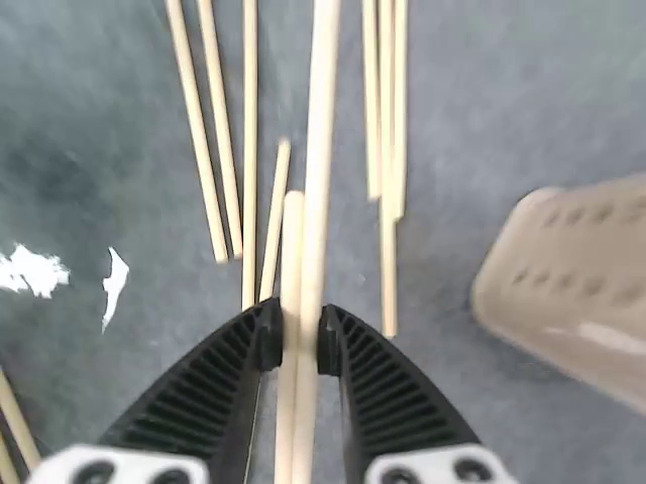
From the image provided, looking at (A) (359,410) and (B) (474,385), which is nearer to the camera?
(A) (359,410)

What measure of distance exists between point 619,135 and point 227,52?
0.192 m

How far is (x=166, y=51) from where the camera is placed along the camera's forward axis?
0.208 metres

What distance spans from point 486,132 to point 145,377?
0.197 metres

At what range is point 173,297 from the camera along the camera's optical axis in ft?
0.695

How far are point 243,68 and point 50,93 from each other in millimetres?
87

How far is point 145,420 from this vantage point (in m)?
0.084

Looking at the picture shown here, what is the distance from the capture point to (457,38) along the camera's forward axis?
21.7 cm

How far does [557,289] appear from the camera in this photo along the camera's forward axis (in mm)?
160

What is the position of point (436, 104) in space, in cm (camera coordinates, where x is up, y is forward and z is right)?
(6.6, 21.7, 4.9)

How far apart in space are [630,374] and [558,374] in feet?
0.340

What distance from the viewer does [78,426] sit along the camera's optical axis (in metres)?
0.210

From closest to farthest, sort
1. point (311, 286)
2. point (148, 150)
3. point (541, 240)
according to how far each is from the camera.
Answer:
point (311, 286) < point (541, 240) < point (148, 150)

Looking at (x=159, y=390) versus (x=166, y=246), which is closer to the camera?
(x=159, y=390)

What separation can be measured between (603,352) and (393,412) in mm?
81

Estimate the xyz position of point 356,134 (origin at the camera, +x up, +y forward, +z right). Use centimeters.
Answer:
(5.1, 21.5, 1.1)

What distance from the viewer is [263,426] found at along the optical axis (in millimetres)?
215

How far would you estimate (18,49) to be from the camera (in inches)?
8.02

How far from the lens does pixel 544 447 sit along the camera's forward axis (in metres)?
0.224

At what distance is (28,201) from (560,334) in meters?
0.226

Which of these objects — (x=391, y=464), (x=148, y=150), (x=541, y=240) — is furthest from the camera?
(x=148, y=150)

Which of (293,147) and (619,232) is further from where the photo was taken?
(293,147)

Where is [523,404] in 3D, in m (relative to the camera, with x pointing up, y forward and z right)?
(-0.079, 0.223, 0.093)
